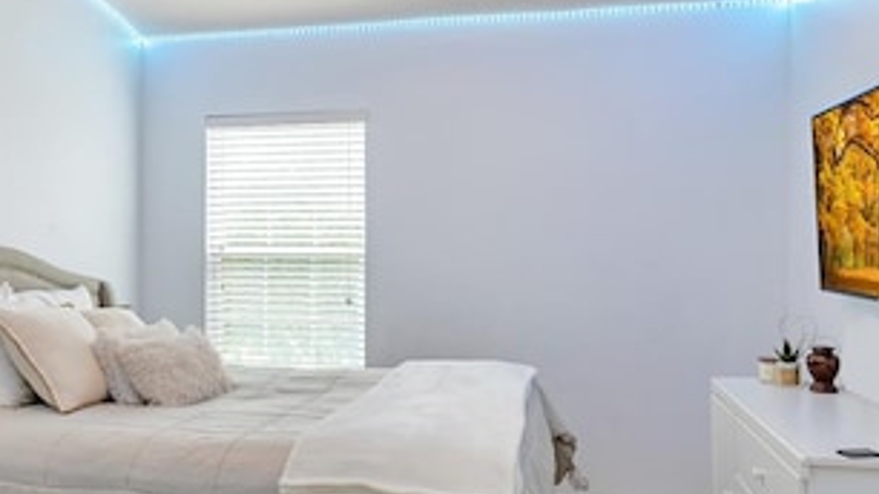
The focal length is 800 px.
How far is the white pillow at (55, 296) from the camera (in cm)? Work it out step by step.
Edges: (14, 301), (96, 295)
Real size ≈ 36.0 cm
Apparent size = sqrt((96 - 14)^2 + (301 - 295)^2) = 82 px
Distance = focal length * real size / apparent size = 800 * 36.0 / 82 = 351.2 cm
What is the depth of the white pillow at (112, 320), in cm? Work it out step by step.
Edges: (85, 319), (142, 319)
Real size ≈ 22.0 cm
Apparent size = 142 - 85 = 57 px
Distance = focal length * real size / apparent size = 800 * 22.0 / 57 = 308.8 cm
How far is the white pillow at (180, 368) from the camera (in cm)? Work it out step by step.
Edges: (118, 367), (225, 367)
Real size ≈ 36.5 cm
Apparent size = 225 - 118 = 107 px
Distance = focal length * real size / apparent size = 800 * 36.5 / 107 = 272.9 cm
